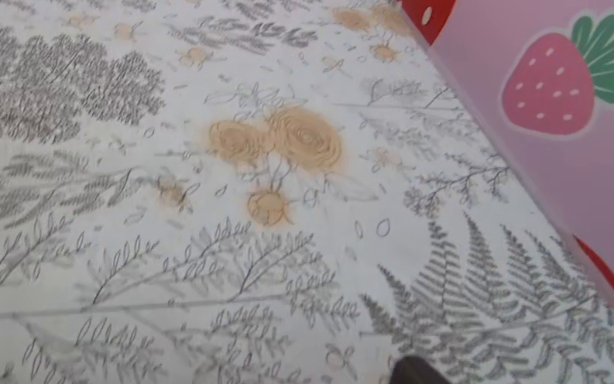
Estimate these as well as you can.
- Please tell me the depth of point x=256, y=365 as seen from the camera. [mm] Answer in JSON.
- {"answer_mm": 204}
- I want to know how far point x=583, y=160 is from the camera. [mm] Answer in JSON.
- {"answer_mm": 387}
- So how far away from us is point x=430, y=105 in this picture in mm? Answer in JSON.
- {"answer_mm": 358}
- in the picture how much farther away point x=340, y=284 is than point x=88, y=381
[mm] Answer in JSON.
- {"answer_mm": 71}
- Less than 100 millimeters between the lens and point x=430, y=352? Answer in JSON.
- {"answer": false}
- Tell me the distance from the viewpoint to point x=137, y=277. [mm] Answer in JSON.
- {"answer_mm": 201}
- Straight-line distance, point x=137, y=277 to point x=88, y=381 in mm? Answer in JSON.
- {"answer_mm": 41}
